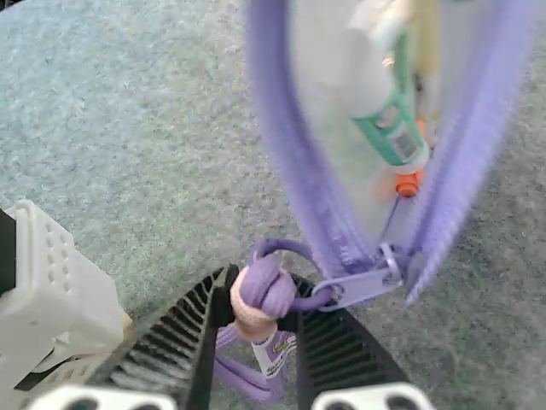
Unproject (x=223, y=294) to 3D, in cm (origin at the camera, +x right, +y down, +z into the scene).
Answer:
(-1.7, 2.5, 11.1)

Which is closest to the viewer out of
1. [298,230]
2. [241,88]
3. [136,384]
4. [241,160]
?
[136,384]

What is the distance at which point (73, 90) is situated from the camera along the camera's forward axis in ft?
1.21

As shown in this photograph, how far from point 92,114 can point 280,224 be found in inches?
8.39

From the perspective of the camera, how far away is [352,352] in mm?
87

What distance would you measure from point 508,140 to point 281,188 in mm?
160

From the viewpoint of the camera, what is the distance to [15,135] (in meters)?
0.34

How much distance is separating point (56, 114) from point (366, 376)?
1.218ft

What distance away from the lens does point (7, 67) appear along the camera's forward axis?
414mm

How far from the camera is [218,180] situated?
0.28m

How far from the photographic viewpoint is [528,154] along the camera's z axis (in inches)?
10.15

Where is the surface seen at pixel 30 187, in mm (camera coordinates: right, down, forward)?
(-199, -14, 307)

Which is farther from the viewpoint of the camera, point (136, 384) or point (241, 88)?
point (241, 88)

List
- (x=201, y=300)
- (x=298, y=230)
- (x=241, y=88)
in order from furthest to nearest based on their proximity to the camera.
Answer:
(x=241, y=88)
(x=298, y=230)
(x=201, y=300)

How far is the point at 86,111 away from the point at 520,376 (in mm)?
374

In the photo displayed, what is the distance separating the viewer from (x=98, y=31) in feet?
1.40

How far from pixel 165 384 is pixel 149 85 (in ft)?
1.09

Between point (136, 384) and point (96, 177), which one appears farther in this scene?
point (96, 177)

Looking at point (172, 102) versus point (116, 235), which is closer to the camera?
point (116, 235)

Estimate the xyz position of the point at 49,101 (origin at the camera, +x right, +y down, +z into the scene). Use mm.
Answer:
(-220, -99, 366)

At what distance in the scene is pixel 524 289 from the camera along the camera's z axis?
0.690ft

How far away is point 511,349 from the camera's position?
0.640 ft

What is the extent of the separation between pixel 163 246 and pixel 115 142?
0.12 metres
